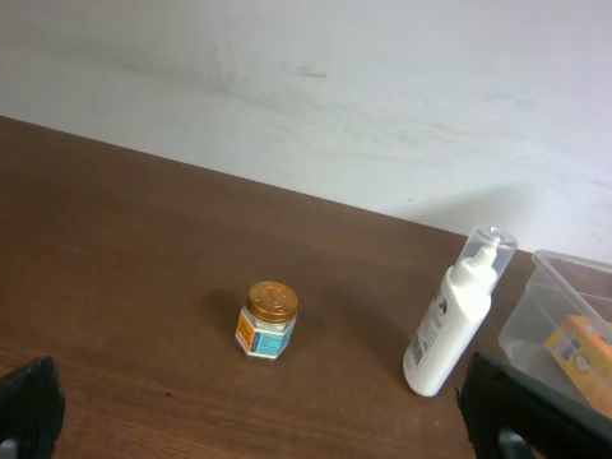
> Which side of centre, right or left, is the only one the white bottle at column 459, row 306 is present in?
Right
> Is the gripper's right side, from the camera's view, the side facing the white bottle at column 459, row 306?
Yes
